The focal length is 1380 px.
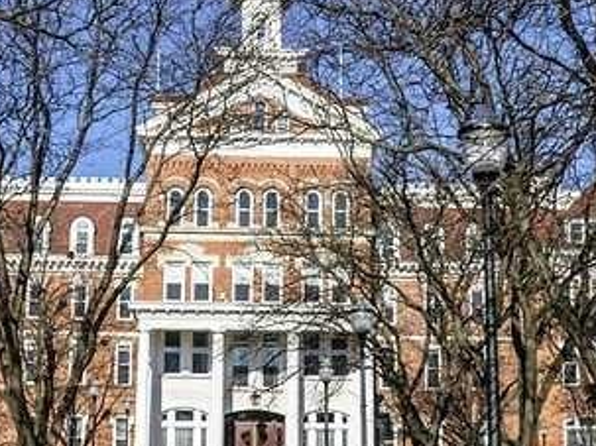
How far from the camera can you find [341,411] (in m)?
55.4

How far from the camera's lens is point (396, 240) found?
1195 inches

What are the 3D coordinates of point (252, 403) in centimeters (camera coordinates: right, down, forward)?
(-183, 731, 5558)

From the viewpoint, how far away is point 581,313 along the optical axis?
64.4 ft

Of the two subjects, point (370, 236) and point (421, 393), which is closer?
point (370, 236)

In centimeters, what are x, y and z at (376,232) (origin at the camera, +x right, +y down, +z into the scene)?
(152, 19, 2660)

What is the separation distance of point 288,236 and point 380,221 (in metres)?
8.35

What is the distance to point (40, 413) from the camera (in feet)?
71.9

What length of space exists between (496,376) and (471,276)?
14980 millimetres

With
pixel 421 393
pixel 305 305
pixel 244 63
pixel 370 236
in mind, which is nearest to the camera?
pixel 244 63

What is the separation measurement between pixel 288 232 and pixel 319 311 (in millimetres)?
5905

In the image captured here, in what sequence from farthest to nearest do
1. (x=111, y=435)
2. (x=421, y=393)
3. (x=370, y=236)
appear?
1. (x=111, y=435)
2. (x=421, y=393)
3. (x=370, y=236)

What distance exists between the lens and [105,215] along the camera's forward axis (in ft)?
205

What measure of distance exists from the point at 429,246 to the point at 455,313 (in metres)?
2.71

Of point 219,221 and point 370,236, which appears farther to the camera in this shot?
point 219,221

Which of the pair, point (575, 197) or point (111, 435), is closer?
point (575, 197)

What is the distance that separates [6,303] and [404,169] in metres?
6.76

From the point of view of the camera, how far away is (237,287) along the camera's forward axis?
5642 cm

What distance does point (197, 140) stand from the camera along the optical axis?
23569 mm

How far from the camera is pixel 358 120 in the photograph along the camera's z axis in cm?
2379

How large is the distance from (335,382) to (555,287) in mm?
37134

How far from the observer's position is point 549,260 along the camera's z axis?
783 inches

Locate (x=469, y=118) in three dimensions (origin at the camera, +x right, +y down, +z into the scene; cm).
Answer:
(183, -111, 1472)
